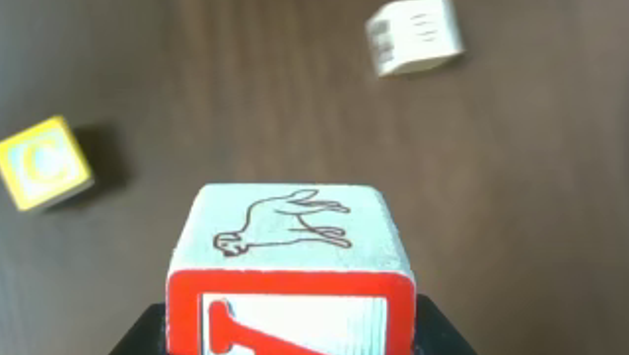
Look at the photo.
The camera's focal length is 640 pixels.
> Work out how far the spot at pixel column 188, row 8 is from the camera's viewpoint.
30.7 cm
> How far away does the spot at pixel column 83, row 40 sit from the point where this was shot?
29.3 cm
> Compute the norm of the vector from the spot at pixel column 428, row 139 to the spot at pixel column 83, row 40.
17.8 cm
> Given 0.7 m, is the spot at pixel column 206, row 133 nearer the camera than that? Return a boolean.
true
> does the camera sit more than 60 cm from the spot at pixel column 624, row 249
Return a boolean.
false
